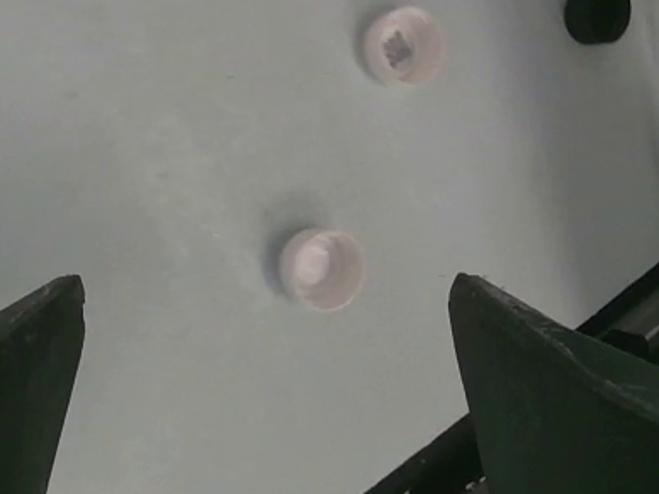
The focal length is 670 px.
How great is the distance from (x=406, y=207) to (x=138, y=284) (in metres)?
0.116

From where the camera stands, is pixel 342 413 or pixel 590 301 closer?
pixel 342 413

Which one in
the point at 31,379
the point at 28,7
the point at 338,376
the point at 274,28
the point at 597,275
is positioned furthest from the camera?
the point at 597,275

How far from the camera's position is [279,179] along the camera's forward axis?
0.249 m

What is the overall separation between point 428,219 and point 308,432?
0.102 metres

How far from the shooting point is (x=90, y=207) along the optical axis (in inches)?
8.49

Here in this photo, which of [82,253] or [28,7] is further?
[82,253]

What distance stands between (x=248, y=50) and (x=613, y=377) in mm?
180

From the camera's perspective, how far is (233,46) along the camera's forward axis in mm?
231

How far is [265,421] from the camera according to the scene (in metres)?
0.264

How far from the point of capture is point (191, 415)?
0.247 metres

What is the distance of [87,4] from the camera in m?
0.204

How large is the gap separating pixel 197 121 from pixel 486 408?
0.145 m

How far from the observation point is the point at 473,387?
139mm

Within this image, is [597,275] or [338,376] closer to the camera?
[338,376]

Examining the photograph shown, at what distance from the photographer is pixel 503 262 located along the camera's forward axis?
31.4 cm

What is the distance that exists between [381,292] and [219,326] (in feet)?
0.236

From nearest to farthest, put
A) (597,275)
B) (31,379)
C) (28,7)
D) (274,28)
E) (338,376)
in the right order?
(31,379) → (28,7) → (274,28) → (338,376) → (597,275)

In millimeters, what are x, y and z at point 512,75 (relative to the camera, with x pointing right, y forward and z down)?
(80, 298, -76)

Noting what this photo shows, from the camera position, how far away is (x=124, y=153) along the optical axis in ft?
0.716

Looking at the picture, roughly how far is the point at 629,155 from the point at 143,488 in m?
0.277

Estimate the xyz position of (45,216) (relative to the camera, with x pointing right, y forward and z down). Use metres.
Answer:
(-0.093, 0.209, -0.010)

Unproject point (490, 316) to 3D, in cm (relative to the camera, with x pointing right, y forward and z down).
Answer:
(3.0, 12.8, 1.3)
